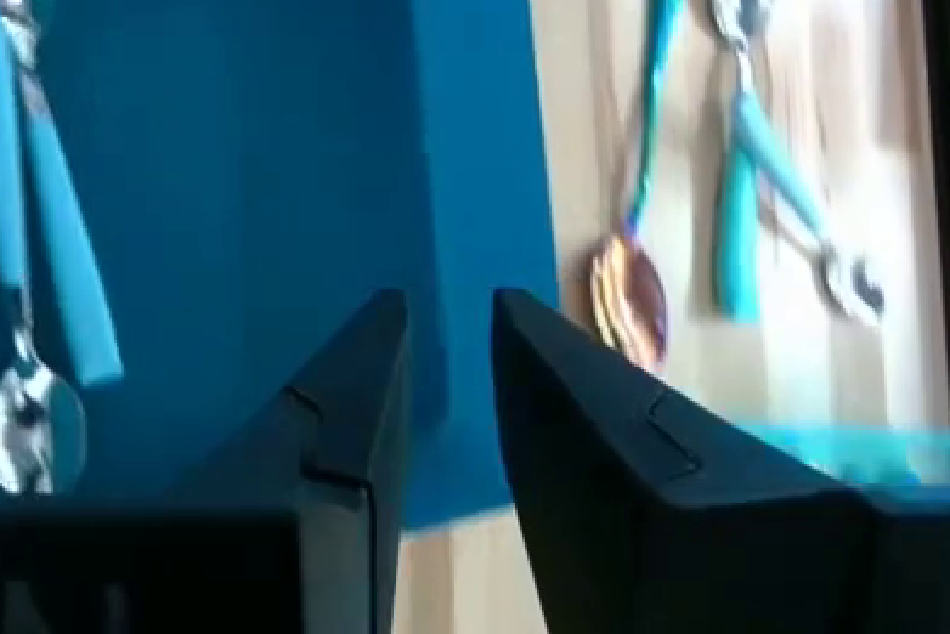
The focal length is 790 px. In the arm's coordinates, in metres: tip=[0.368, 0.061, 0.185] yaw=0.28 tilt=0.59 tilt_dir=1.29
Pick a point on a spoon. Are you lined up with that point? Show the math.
Spoon: at (32, 421)
Spot straight below the gripper: (247, 314)
Gap right in the picture ≈ -0.069 m
Gap up in the picture ≈ -0.033 m
Picture right, in the arm's axes = (cos(yaw), sin(yaw)) = (cos(0.28), sin(0.28)) = (0.961, 0.276)
Picture up, in the arm's axes = (-sin(yaw), cos(yaw)) = (-0.276, 0.961)
Move = gap right × picture right + gap up × picture up = -0.069 × (0.961, 0.276) + (-0.033) × (-0.276, 0.961) = (-0.057, -0.051) m
New position = tip + move = (0.368, 0.061) + (-0.057, -0.051) = (0.311, 0.010) m
Distance to move = √((-0.057)² + (-0.051)²) = 0.076 m
Lined up (within 0.02 m)? 0.076 ≥ 0.02, so no
